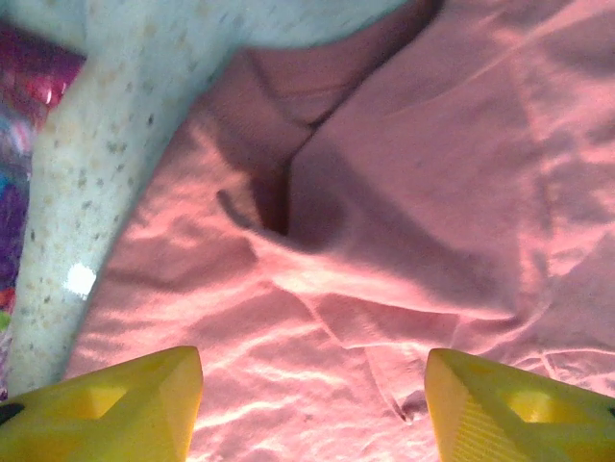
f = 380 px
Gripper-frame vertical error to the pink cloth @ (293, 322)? Down by 4.8cm
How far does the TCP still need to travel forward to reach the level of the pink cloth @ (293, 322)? 7.2cm
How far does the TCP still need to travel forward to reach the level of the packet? 3.7cm
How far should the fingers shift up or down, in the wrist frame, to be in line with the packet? Up by 6.6cm
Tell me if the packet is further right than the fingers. No
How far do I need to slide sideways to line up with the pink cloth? Left by 0.9cm
